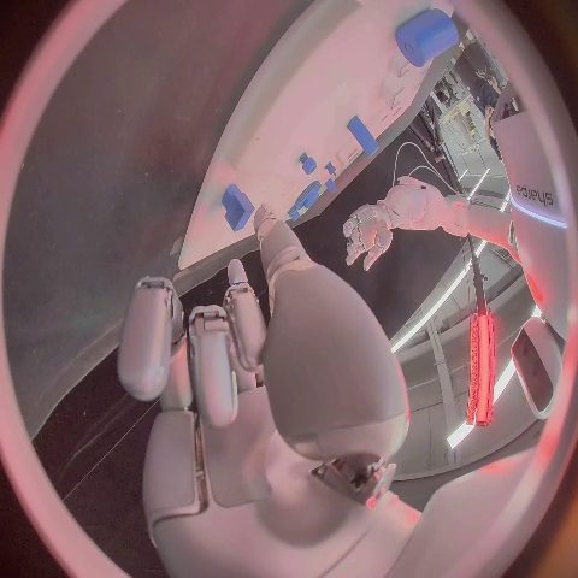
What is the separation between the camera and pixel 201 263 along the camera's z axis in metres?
0.22

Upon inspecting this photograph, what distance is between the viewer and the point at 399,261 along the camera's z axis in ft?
3.58

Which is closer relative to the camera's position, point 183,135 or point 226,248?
point 183,135

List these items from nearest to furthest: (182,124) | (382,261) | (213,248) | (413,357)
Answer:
1. (182,124)
2. (213,248)
3. (382,261)
4. (413,357)

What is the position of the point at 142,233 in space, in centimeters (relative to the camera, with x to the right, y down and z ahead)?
(-8.5, -2.7, 7.4)

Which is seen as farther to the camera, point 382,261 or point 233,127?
point 382,261

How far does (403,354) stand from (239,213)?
11.408 ft

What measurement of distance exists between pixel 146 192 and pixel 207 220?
7.7 cm

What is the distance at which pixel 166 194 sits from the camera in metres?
0.07

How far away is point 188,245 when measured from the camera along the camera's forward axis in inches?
5.35

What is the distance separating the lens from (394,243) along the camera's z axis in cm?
106.0

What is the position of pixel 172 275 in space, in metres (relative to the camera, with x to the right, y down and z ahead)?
(-0.121, -0.012, 0.153)

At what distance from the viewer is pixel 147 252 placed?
0.09m

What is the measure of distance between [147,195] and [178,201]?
0.03 metres

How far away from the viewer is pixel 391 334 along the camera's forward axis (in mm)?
1232

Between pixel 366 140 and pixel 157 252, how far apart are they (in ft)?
0.65

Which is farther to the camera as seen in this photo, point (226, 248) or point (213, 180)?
point (226, 248)

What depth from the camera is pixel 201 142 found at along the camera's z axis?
0.207 feet

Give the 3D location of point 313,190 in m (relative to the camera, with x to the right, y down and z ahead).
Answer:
(0.055, -0.146, 0.280)

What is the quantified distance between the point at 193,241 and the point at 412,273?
4.902 feet

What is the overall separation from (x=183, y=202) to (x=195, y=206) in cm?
1.3

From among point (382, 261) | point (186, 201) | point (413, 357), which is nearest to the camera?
point (186, 201)

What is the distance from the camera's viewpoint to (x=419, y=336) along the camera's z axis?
240.2cm
